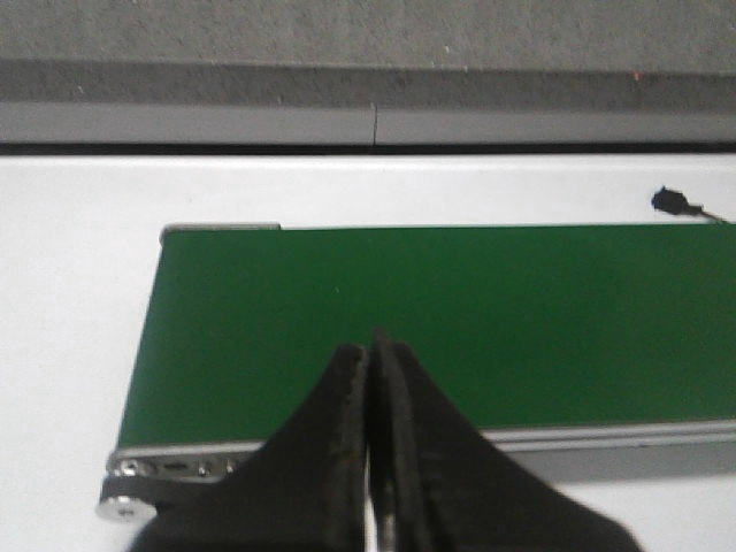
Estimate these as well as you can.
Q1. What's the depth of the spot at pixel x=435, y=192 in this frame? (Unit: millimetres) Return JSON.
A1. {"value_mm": 535}

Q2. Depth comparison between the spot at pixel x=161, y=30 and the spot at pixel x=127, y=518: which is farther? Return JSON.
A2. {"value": "spot at pixel x=161, y=30"}

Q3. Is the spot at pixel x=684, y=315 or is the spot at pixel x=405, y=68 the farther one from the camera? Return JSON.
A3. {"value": "spot at pixel x=405, y=68"}

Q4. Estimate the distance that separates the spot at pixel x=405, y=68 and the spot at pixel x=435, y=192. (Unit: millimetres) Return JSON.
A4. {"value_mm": 115}

